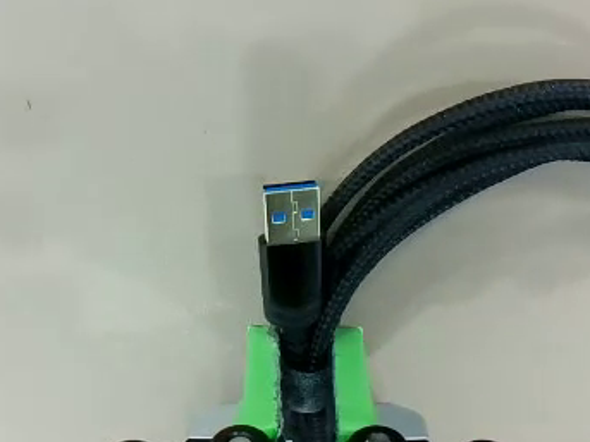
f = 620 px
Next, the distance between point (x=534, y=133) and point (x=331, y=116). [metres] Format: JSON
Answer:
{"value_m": 0.047}
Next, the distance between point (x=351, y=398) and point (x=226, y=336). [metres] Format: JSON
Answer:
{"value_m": 0.053}
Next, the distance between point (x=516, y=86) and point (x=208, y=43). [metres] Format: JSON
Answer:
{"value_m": 0.071}
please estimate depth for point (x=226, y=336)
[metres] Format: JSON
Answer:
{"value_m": 0.170}
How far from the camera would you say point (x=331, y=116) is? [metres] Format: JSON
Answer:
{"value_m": 0.145}
